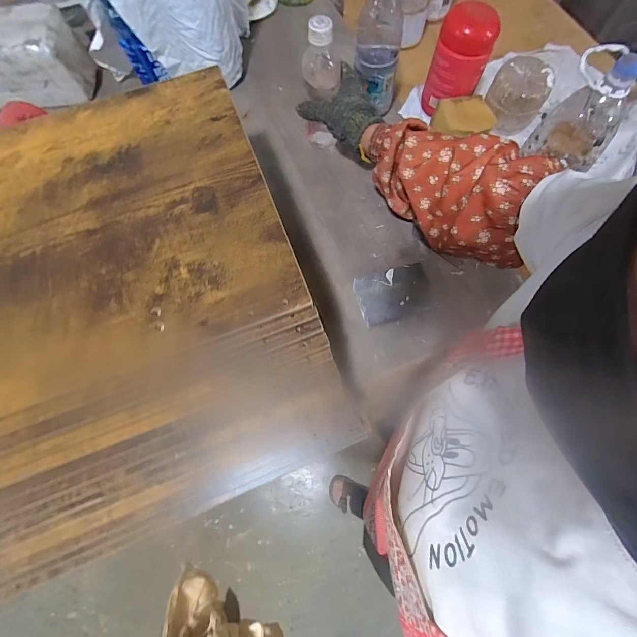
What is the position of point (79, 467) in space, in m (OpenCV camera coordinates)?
(-0.224, 0.139, 0.308)

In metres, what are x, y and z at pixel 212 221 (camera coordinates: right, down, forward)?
(-0.104, -0.095, 0.321)

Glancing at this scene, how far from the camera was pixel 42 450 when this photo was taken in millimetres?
294

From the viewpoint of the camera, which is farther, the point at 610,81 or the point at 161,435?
the point at 610,81

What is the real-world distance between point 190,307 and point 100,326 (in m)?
0.077

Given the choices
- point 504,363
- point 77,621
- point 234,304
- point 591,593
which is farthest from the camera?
point 77,621

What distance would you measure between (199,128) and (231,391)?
28.7 centimetres

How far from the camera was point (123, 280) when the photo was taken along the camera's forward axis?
0.986ft

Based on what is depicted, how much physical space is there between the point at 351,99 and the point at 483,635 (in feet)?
1.849

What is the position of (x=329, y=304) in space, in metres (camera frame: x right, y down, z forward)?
(0.015, -0.019, 0.452)

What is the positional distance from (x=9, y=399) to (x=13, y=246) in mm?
150

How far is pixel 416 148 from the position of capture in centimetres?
41.3

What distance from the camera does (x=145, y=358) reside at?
0.279m

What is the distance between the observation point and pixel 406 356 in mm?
444

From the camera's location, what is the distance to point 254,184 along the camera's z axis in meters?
0.334

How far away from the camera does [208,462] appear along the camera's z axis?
0.352 metres

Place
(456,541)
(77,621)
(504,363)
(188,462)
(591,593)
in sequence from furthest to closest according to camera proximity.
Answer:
(77,621) > (188,462) > (504,363) > (456,541) > (591,593)

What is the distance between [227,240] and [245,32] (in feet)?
1.984

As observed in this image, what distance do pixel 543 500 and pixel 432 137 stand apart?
0.396m

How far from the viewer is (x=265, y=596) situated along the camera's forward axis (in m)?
1.072

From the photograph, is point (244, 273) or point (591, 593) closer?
point (591, 593)

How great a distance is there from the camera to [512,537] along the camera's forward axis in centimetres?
17.7

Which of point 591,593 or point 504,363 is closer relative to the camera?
point 591,593
